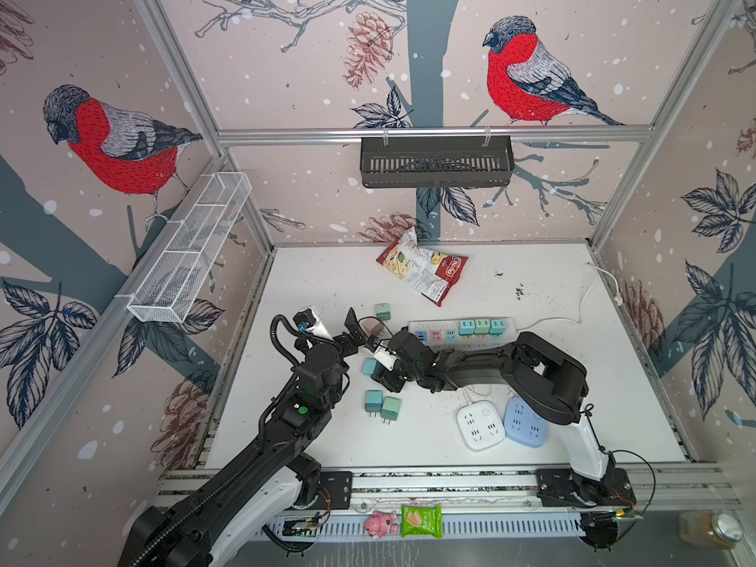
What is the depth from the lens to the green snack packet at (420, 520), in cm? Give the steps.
Actual span ≈ 9.1 cm
Opposite edges: (398, 519), (443, 522)
Apparent span = √((443 − 398)² + (522 − 519)²) = 45 px
Focal length ≈ 340 px
Depth = focal length × actual span / apparent span = 340 × 9.1 / 45 = 68.8 cm
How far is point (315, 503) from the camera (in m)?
0.728
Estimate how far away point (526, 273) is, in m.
1.152
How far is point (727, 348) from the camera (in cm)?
72.8
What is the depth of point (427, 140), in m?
0.935
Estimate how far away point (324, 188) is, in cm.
110.7
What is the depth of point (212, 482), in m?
0.468
